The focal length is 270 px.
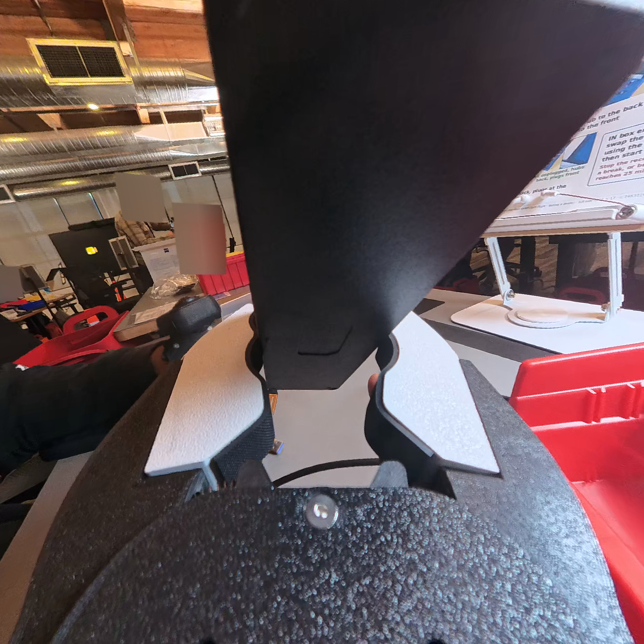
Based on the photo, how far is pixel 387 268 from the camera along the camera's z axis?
67 millimetres

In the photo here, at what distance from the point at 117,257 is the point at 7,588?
10.486 feet

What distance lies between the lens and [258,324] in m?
0.09

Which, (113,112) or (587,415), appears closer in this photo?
(587,415)

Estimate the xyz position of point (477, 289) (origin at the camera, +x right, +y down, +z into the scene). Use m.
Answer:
(1.209, -0.251, 2.096)

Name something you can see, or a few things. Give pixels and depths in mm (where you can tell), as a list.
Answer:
- vent grille (82,61): 2513 mm
- pale grey tabletop (313,425): 319 mm
- lit ceiling lamp (92,106)
- white stand (543,313): 422 mm

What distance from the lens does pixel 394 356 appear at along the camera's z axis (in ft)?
0.30

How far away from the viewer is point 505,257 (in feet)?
7.07

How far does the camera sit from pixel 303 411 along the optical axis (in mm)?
344

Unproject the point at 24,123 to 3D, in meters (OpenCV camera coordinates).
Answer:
(-4.528, -3.013, 4.110)

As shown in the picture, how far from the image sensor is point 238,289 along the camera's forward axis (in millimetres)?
970

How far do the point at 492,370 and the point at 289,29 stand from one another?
15.34 inches

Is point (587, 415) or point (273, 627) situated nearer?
point (273, 627)

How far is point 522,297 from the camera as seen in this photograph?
0.50m

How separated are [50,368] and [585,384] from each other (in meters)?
0.62

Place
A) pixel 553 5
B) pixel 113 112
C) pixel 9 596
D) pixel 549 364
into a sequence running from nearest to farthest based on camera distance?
pixel 553 5 → pixel 549 364 → pixel 9 596 → pixel 113 112

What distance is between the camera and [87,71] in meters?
2.56

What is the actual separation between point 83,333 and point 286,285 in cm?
132.1
